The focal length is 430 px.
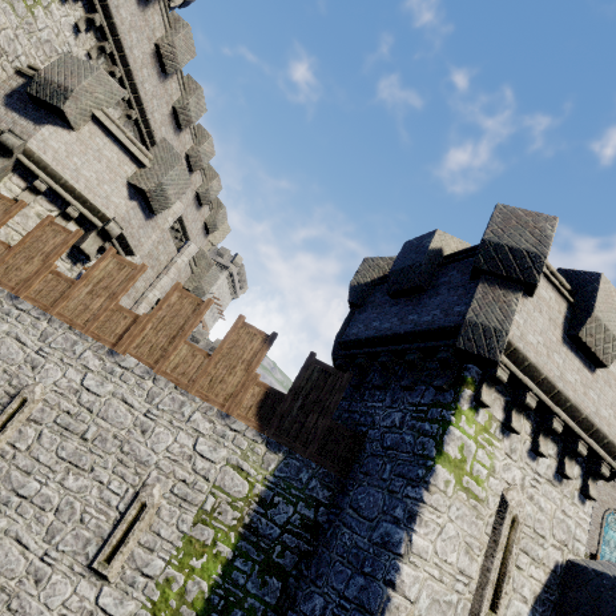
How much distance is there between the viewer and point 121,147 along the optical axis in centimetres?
1409

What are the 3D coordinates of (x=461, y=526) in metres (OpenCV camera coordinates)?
(2.76, 3.88, 7.64)

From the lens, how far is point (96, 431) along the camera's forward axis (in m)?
9.64

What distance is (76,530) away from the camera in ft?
29.1

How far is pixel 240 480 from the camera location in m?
9.33

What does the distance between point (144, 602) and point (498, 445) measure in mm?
7341

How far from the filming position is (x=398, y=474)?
27.0 ft

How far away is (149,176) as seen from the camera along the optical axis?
14.3 meters

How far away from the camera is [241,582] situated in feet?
28.2

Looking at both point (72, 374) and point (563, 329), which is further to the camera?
point (72, 374)

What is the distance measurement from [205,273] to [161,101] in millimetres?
7947

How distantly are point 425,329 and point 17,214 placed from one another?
1194cm

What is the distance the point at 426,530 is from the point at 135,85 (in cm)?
1864

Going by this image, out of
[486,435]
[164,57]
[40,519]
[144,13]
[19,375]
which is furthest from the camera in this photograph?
[164,57]

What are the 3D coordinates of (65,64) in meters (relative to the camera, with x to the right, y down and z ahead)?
(-7.19, -7.31, 12.88)

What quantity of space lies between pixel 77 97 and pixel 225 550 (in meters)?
12.7

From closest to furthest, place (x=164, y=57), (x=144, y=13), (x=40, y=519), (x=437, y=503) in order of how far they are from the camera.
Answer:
(x=437, y=503) < (x=40, y=519) < (x=144, y=13) < (x=164, y=57)

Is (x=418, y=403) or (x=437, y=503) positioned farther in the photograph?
(x=418, y=403)

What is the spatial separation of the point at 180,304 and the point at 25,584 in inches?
240

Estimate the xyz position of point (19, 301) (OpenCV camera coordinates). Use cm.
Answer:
(-695, -20, 1082)

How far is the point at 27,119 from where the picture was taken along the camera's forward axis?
42.0 ft

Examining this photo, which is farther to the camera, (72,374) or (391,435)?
(72,374)

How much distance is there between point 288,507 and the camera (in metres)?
9.14
